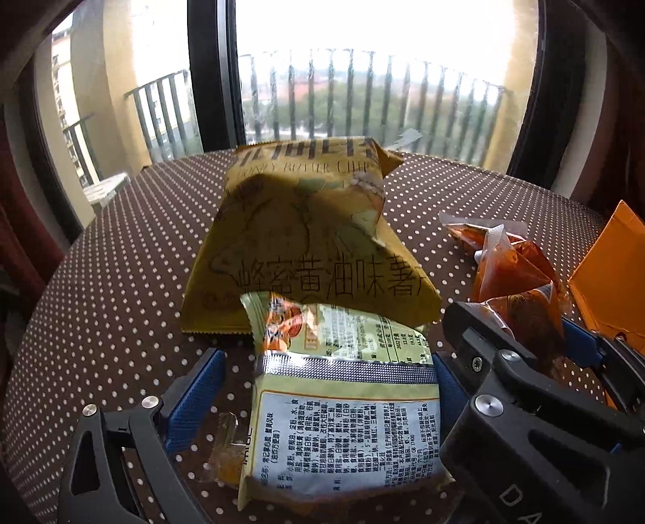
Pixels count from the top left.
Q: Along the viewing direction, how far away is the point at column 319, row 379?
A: 8.0 centimetres
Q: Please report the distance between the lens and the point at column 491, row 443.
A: 3.5 centimetres
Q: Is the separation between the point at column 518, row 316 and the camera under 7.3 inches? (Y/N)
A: Y
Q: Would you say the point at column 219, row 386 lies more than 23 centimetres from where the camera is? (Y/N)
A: N
